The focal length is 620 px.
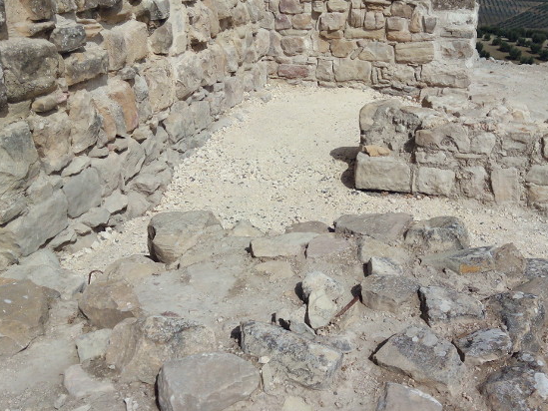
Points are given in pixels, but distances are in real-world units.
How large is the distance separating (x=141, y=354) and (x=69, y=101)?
83.1 inches

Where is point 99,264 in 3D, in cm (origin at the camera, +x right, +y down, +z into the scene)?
(-111, 38, 403)

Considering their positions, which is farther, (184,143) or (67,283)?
(184,143)

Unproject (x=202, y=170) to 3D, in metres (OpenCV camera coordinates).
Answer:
(-0.64, -0.32, 5.65)

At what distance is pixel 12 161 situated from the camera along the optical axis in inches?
140

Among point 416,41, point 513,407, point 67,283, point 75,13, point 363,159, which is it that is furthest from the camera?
point 416,41

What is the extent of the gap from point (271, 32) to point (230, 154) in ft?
8.92

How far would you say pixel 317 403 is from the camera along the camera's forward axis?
2.42 meters

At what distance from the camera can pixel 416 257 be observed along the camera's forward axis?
3.51 meters

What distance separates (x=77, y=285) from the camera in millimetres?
3364

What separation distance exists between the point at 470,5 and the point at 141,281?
568 centimetres

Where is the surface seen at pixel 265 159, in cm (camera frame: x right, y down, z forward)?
(-8, -43, 585)

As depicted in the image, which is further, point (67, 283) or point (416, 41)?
point (416, 41)

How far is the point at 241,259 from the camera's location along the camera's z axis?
3537 mm

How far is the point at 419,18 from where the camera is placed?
24.6 ft

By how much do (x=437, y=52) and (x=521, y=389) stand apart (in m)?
5.90

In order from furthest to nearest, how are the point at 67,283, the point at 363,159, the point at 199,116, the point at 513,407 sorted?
1. the point at 199,116
2. the point at 363,159
3. the point at 67,283
4. the point at 513,407

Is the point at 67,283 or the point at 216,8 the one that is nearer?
the point at 67,283

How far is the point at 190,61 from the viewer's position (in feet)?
19.1

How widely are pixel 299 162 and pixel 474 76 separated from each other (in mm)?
4684

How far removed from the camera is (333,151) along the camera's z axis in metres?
5.97

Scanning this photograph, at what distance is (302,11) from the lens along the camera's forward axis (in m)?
7.91

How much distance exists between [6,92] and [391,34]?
531 centimetres
